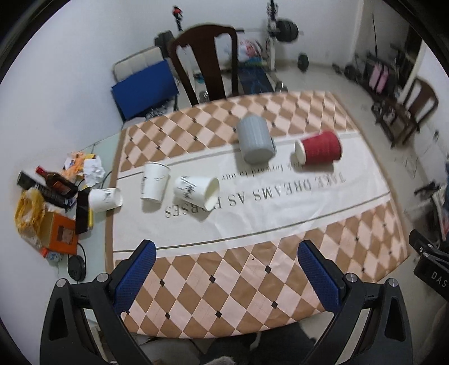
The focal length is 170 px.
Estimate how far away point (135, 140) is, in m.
0.52
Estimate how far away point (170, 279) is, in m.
0.33
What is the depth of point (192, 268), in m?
0.34
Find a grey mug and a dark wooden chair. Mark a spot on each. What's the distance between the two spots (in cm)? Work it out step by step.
Grey mug: at (255, 139), depth ~ 36.8 cm
Dark wooden chair: at (207, 58), depth ~ 77.3 cm
Offset across the image ~ 66.2 cm
Depth offset = 77.3 - 36.8 = 40.5 cm
Straight-line distance = sqrt(offset across the image**2 + depth offset**2) = sqrt(66.2**2 + 40.5**2) = 77.6 cm
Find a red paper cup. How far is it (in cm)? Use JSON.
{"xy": [318, 150], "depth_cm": 35.6}
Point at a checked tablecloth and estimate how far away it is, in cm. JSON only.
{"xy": [252, 275], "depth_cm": 31.9}
